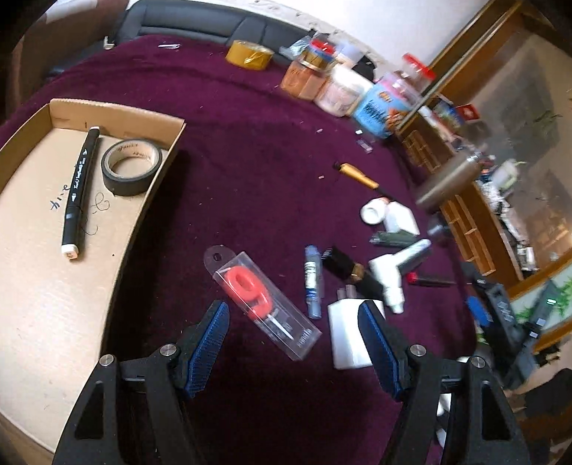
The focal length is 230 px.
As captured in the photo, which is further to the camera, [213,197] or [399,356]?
[213,197]

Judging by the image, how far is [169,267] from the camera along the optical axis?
5.96 inches

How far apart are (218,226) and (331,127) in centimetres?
33.2

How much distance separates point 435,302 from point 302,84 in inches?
18.32

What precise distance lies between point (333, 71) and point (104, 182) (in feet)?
1.527

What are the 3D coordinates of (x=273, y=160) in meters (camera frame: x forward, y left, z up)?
(0.272, 0.016, 0.088)

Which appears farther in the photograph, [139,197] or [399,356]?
[139,197]

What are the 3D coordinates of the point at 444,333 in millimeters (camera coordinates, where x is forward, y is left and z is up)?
(251, -234, -145)

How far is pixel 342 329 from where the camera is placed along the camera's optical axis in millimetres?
169

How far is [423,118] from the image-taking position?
112.7 centimetres

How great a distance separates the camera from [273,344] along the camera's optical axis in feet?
0.511

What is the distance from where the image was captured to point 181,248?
0.164m

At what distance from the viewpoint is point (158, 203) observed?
0.173m

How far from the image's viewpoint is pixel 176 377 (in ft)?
0.197

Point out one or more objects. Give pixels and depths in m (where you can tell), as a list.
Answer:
- white block [346,336]: 0.165 m
- worktop [252,161]: 0.254 m
- cardboard box [171,142]
- red number candle [262,300]: 0.166 m
- black marker [77,188]

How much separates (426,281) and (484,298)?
11.4cm

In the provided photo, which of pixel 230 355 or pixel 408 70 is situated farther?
pixel 408 70

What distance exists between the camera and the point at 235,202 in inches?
8.34
